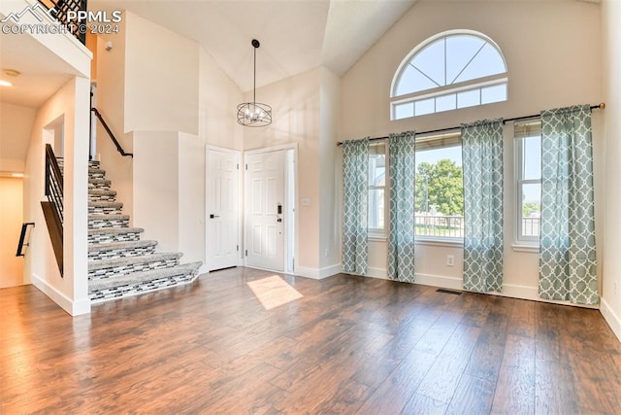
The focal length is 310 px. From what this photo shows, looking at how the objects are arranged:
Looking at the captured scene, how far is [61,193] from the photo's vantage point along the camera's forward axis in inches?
148

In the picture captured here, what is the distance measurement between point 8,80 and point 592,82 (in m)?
6.40

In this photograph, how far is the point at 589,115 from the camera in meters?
3.47

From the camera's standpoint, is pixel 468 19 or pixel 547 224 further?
pixel 468 19

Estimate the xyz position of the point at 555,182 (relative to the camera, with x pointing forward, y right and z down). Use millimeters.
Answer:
(3654, 2844, -293)

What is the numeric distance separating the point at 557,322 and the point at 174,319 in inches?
152

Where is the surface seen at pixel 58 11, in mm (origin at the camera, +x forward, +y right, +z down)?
(3143, -2514, -1957)

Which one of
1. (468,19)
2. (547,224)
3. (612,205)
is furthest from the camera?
(468,19)

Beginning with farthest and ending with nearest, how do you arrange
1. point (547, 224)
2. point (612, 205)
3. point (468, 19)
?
1. point (468, 19)
2. point (547, 224)
3. point (612, 205)

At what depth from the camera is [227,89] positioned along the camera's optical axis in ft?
19.3

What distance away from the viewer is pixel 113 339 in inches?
107

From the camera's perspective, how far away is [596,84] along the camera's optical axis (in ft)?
11.5

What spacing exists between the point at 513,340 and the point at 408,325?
0.87m

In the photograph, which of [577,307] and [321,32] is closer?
[577,307]

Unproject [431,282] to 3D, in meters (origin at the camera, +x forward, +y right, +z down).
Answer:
(4.57, 1.76, 1.09)

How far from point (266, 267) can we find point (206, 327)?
2.66 m

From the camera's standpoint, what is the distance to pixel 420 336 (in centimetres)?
279

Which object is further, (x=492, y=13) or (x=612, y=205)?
(x=492, y=13)

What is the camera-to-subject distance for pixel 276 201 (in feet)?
18.2

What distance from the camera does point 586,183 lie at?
3473 mm

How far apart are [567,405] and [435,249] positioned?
2.83 meters

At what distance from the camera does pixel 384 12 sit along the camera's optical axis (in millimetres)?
4641

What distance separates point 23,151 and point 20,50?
2931 millimetres
